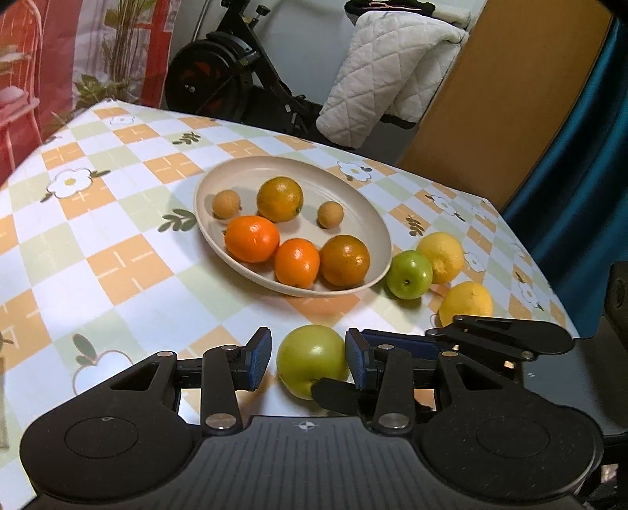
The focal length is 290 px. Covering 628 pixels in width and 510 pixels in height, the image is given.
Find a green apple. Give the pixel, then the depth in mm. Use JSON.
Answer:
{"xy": [312, 359], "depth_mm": 152}

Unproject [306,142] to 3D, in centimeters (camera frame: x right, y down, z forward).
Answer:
(-0.1, -20.5, 46.1)

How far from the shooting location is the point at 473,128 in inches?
22.66

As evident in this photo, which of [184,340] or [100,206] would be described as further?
[100,206]

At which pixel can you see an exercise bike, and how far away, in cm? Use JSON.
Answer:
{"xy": [220, 79], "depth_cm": 97.1}

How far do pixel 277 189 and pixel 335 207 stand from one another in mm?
68

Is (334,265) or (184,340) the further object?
(334,265)

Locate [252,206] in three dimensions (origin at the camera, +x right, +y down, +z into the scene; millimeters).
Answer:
(-54, -59, 286)

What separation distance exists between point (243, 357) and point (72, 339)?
136 mm

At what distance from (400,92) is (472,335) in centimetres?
80.1

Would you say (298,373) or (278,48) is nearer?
(298,373)

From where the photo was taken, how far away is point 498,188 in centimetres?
63.7

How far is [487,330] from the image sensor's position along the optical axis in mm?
154

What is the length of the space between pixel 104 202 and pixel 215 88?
3.416 feet

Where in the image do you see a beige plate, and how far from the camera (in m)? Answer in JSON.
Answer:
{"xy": [353, 196], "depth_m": 0.336}

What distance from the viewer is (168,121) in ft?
1.23

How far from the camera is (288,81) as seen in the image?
47.13 inches

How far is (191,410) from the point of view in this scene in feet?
0.50

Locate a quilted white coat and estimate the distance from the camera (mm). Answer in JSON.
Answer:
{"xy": [385, 71], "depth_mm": 656}

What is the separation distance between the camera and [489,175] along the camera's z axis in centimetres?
62.9

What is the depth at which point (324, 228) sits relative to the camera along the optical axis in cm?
30.4
